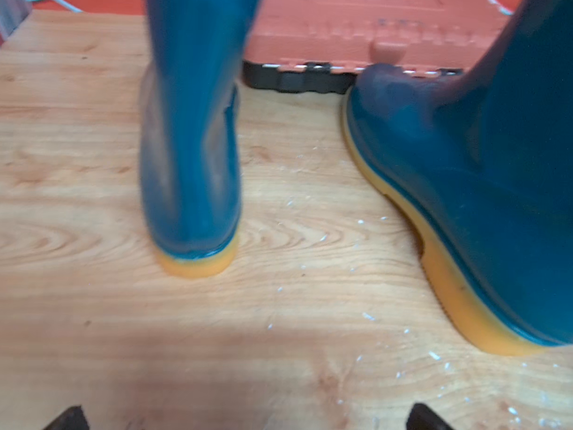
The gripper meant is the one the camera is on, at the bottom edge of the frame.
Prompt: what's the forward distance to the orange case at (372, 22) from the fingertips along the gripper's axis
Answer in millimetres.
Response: The approach-axis offset between the TCP and the orange case at (372, 22) is 281 mm.

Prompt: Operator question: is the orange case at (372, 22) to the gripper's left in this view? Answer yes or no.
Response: no

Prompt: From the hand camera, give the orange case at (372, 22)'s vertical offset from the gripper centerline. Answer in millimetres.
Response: In the wrist view, the vertical jog that puts the tool tip in line with the orange case at (372, 22) is 126 mm up.

